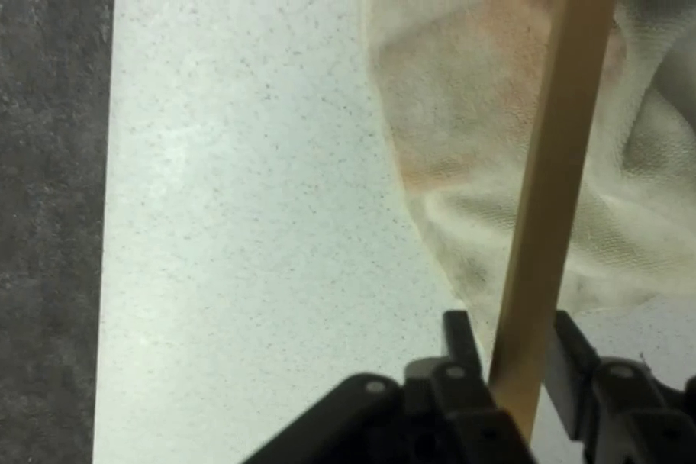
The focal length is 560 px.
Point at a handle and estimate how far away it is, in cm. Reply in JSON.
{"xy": [551, 175], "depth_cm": 14.8}
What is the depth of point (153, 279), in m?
0.361
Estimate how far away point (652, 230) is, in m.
0.283
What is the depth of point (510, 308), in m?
0.158
